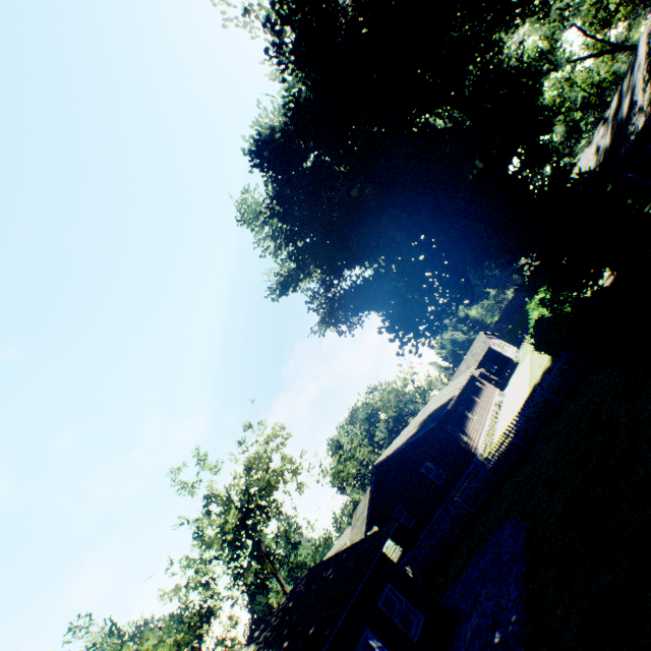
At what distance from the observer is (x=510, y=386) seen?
1567 inches

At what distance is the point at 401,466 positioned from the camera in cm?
2597

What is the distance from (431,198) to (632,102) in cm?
1047

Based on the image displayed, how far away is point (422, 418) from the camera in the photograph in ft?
100

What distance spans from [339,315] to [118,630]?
78.1 meters

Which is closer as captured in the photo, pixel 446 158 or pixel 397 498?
pixel 446 158

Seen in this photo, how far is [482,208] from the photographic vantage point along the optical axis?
76.7 ft

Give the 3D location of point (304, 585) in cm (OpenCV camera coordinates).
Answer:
(-97, 1203, 1507)

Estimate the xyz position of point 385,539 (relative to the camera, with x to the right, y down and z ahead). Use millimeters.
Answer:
(2374, 8541, 12984)

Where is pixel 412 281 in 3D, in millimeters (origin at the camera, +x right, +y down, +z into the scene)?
(6250, -3180, 23391)

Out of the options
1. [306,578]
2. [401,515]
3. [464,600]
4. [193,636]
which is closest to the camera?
[464,600]

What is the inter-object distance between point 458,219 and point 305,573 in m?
24.0

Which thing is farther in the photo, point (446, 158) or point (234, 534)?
point (234, 534)

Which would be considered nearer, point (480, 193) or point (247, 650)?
point (247, 650)

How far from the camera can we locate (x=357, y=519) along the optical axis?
32281 millimetres

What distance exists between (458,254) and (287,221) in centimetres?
1409

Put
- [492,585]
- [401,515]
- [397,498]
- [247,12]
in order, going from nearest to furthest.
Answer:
[492,585]
[247,12]
[397,498]
[401,515]

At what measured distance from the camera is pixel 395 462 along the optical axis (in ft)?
86.0

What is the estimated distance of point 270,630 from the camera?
13141 millimetres

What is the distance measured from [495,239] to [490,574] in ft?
58.1

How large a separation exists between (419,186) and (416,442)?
763 inches

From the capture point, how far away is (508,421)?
2666 cm

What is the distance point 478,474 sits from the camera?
18219 mm
